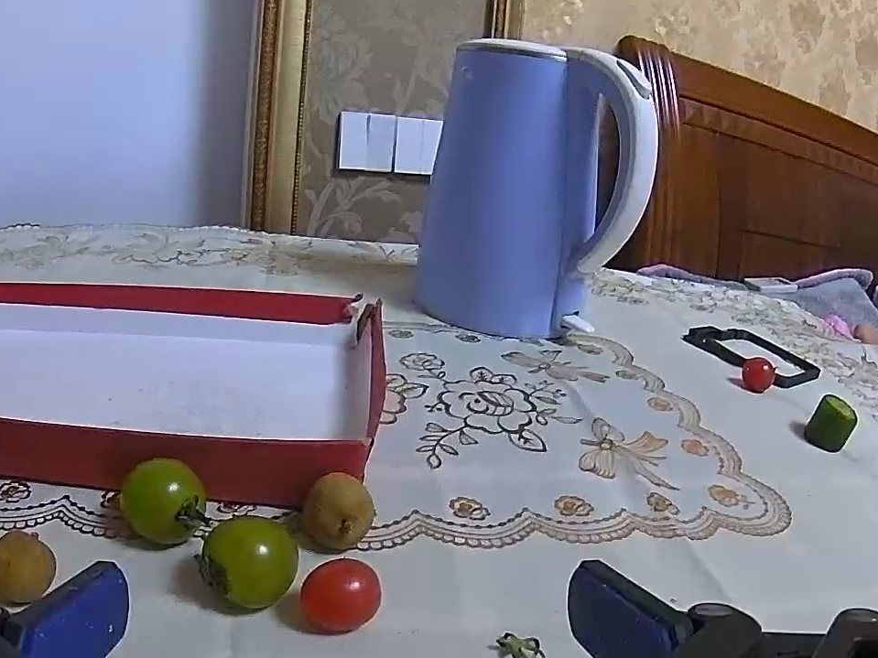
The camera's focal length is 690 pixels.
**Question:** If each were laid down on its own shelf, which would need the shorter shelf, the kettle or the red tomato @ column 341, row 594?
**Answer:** The red tomato

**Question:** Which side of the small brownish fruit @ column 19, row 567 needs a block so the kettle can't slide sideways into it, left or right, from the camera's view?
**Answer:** Right

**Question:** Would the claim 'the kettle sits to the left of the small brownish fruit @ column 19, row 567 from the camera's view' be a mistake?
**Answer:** Yes

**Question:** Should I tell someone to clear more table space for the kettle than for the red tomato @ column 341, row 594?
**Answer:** Yes

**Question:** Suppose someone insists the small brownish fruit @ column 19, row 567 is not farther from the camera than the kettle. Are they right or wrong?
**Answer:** Right

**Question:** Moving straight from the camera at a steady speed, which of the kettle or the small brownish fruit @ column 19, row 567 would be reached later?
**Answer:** The kettle

